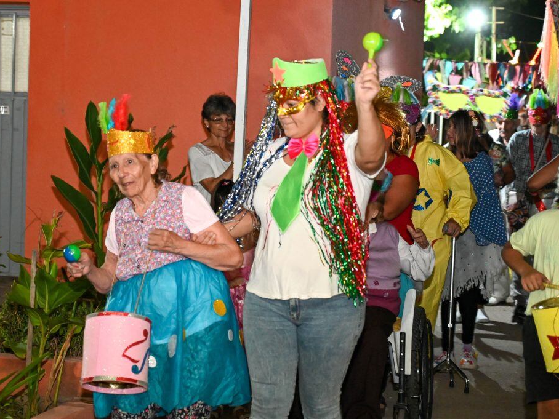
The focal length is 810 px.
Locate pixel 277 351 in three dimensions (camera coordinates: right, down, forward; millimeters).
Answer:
(-7, 613, 3508)

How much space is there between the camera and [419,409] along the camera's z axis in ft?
17.1

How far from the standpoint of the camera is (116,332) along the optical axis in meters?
3.60

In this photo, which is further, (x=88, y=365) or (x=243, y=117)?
(x=243, y=117)

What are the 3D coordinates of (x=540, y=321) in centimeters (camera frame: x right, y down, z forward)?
(135, 58, 421)

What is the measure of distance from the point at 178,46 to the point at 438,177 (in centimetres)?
262

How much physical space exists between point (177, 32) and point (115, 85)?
2.47ft

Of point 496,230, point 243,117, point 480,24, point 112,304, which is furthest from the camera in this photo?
point 480,24

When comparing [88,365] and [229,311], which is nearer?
[88,365]

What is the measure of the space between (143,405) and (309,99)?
178 centimetres

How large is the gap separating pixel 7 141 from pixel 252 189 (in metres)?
5.11

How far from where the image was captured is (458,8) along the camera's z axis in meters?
25.4

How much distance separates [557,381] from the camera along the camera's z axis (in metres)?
4.36

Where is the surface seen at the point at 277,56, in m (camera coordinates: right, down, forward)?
(-0.02, -1.35, 7.14)

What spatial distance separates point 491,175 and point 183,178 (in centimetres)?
281

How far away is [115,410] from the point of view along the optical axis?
4.15 metres

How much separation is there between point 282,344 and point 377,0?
6.48 m

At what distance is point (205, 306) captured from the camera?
4.16m

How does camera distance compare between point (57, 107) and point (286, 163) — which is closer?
point (286, 163)

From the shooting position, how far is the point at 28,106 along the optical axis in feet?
25.8

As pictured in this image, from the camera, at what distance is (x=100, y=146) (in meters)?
7.25

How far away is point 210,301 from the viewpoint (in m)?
4.18

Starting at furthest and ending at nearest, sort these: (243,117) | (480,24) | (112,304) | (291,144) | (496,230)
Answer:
(480,24) > (496,230) > (243,117) > (112,304) > (291,144)
